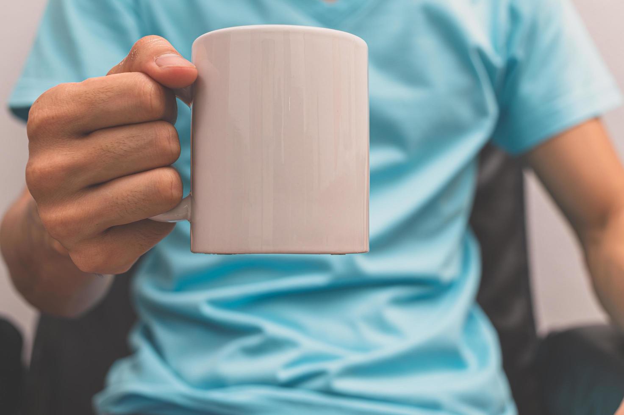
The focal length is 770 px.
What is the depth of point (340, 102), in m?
0.34
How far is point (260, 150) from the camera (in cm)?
33.1
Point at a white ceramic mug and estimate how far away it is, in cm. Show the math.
Location: (279, 143)
Edge pixels: (271, 251), (286, 27)
Size in the image = √((286 − 271)² + (251 − 27)²) = 225 px
Real size ≈ 9.8 cm
Distance = focal length × real size ÷ size in the image = 770 × 9.8 ÷ 225 = 33.5 cm
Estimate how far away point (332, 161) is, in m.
0.34
